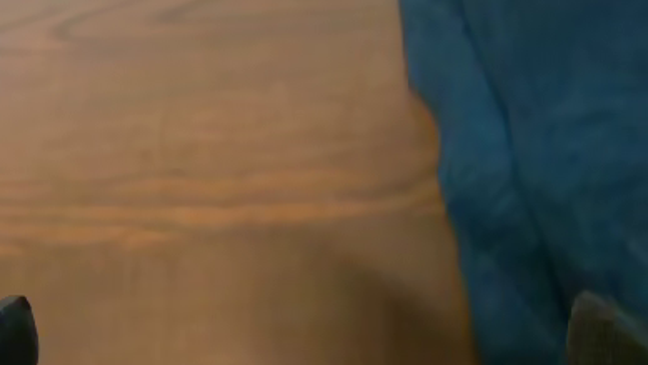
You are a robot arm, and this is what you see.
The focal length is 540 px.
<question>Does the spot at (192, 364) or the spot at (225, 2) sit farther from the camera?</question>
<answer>The spot at (225, 2), I'd say.</answer>
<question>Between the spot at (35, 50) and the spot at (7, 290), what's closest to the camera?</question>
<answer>The spot at (7, 290) is closer.</answer>
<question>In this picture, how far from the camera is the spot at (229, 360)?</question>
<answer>It's roughly 28.7 centimetres from the lens.</answer>
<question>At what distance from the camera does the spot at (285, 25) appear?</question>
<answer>It's roughly 45.8 centimetres from the lens.</answer>
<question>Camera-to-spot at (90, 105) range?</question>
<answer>41.9 centimetres or so.</answer>
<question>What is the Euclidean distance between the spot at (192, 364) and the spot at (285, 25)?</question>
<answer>I'd say 28.9 centimetres.</answer>
